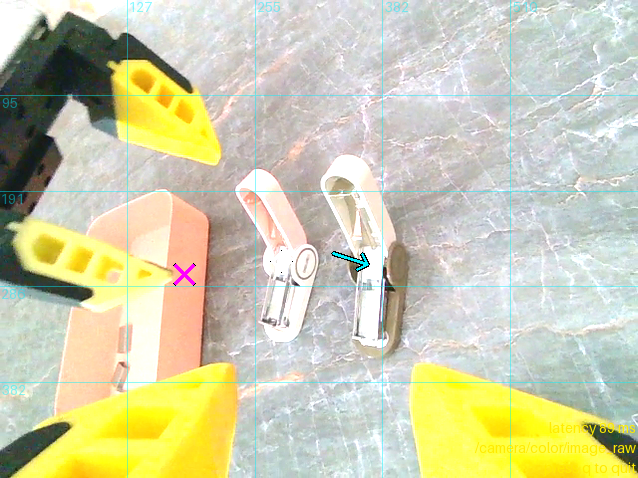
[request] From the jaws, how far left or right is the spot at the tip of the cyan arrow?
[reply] 2.5 cm right, approximately.
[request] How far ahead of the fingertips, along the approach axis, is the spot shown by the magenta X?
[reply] About 18.7 cm.
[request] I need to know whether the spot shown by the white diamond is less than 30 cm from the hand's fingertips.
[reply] yes
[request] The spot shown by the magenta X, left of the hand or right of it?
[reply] Should be left.
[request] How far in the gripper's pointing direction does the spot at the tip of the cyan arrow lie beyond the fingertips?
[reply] About 12.4 cm, forward only.
